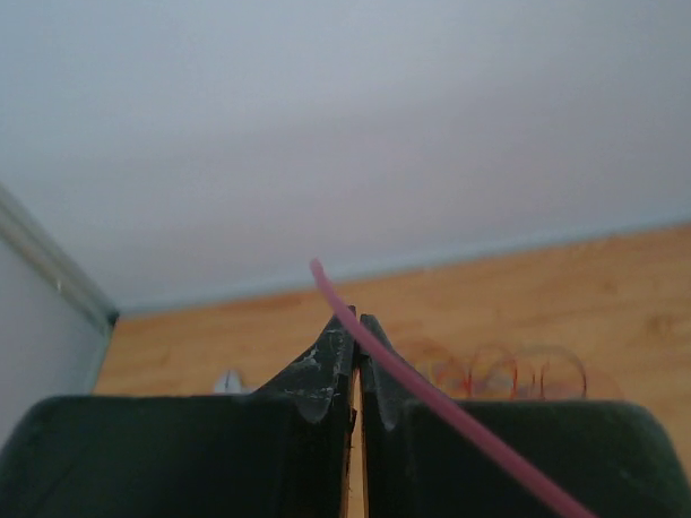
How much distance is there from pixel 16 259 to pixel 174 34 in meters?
0.363

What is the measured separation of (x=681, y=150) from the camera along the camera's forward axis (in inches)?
21.80

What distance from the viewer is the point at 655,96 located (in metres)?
0.496

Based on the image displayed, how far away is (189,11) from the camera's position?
0.413 metres

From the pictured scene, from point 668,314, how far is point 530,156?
0.843 feet

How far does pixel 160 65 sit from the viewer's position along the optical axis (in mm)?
447

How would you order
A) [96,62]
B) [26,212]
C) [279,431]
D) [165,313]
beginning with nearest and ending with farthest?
[279,431]
[96,62]
[26,212]
[165,313]

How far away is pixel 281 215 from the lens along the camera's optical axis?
1.957 ft

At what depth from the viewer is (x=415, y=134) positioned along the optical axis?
20.37 inches

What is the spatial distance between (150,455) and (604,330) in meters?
0.599

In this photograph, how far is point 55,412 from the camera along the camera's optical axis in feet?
0.111

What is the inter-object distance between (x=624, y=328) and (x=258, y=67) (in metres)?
0.517

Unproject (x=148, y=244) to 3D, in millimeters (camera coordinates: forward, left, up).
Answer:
(625, 276, 20)

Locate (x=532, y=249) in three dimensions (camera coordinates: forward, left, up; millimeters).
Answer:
(630, -269, 14)

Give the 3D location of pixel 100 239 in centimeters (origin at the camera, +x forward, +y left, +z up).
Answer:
(61.4, 33.8, 2.7)

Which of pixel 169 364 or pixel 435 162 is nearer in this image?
pixel 435 162

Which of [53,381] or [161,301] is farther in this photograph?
[161,301]

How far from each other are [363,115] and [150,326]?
17.24 inches

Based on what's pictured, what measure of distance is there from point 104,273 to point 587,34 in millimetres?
690

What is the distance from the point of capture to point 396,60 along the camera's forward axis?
1.490 feet

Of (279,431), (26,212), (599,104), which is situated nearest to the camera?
(279,431)

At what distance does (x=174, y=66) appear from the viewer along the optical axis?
0.449 meters

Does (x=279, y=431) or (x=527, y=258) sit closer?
(x=279, y=431)
